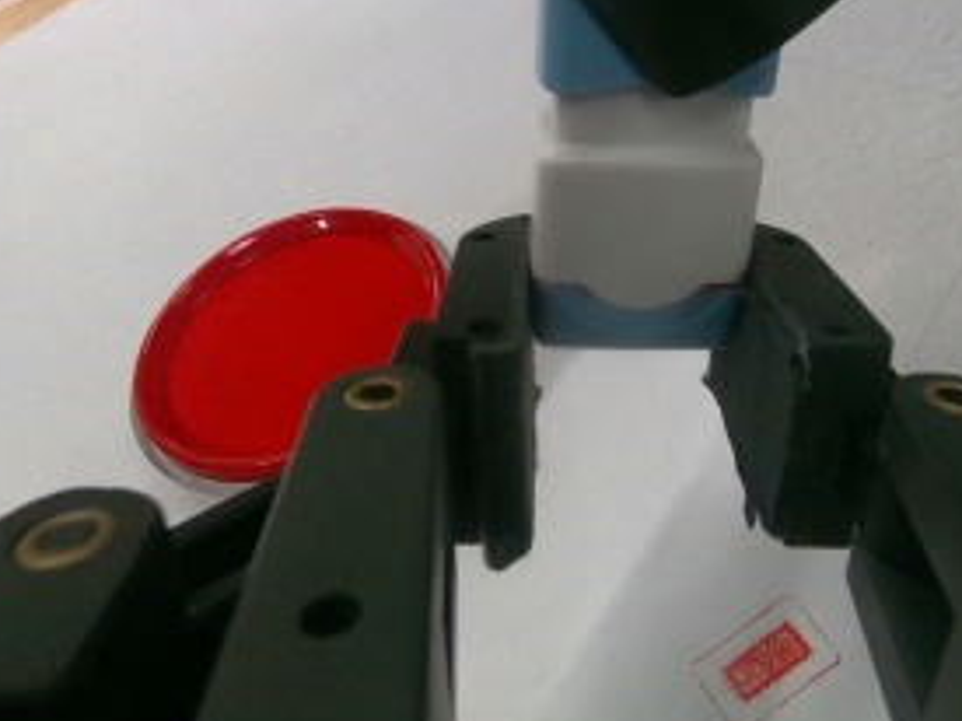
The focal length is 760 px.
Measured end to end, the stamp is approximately 2.2 cm.
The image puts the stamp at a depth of 12.8 cm.
